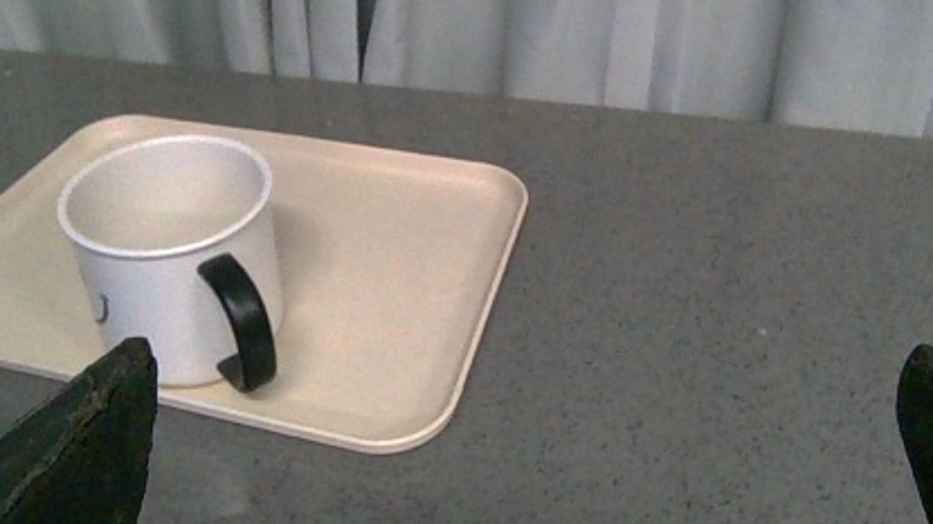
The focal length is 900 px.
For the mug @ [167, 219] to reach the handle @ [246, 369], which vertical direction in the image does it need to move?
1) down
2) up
1)
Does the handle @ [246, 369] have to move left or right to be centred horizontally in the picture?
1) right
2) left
1)
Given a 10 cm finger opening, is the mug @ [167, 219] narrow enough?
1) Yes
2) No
1)
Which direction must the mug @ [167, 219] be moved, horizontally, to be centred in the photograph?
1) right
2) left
1)
